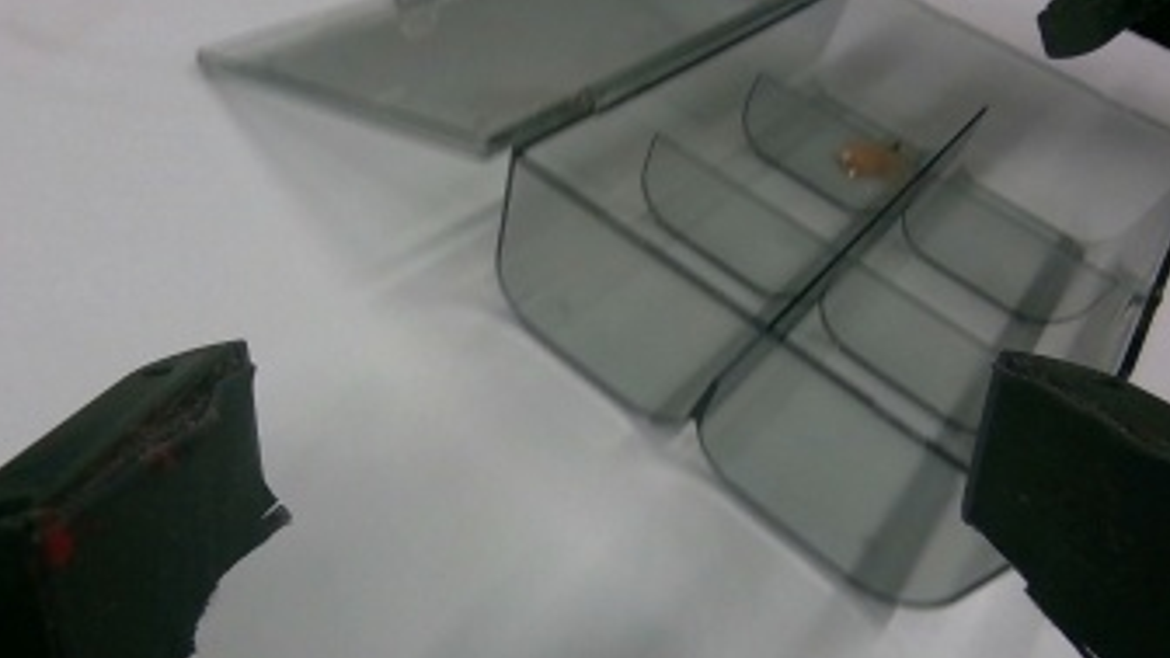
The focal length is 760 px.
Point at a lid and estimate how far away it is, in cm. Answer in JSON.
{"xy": [478, 60], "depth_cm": 26.2}
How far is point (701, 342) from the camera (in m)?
0.149
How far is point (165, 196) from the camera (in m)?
0.193
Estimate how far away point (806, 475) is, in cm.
14.9
